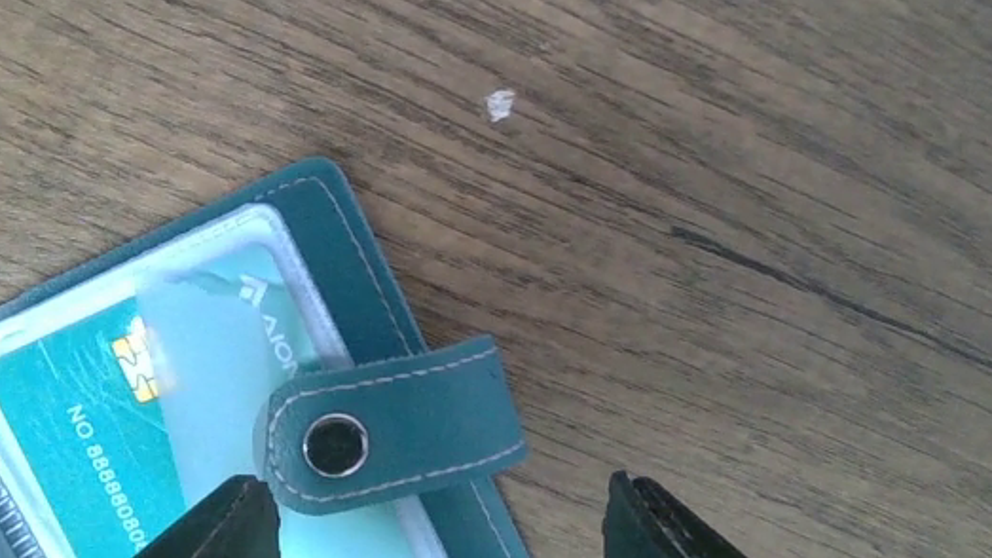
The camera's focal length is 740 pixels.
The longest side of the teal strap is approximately 4cm.
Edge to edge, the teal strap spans 2cm.
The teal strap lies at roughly 11cm from the camera.
